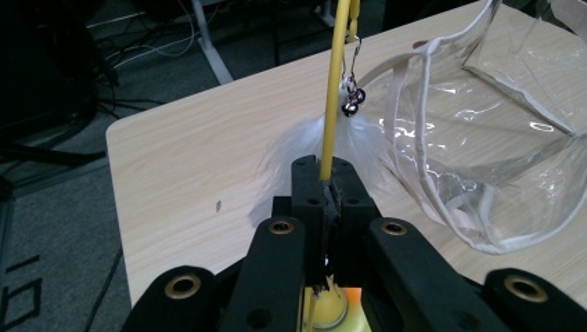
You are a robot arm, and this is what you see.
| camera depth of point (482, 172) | 36.1 cm. |
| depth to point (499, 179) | 35.4 cm. |
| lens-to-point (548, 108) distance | 42.1 cm. |
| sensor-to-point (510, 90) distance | 44.2 cm. |
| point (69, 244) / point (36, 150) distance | 38.5 cm. |
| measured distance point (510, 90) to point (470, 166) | 17.0 cm. |
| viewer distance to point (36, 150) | 110.2 cm. |
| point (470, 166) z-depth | 36.9 cm. |
